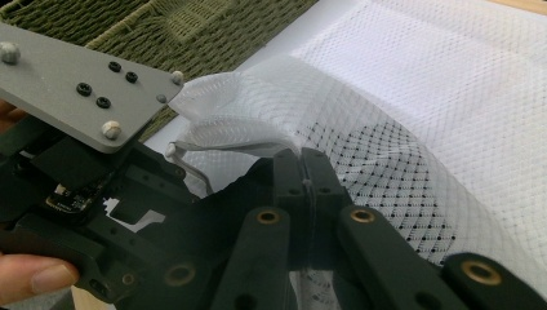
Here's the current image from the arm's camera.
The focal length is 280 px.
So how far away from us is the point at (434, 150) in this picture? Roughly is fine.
9 inches
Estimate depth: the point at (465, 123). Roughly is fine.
10 inches
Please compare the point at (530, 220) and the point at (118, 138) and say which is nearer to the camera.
The point at (118, 138)
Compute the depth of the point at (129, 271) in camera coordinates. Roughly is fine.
5 inches
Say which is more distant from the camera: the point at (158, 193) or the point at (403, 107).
The point at (403, 107)
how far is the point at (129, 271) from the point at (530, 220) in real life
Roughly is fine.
10 inches
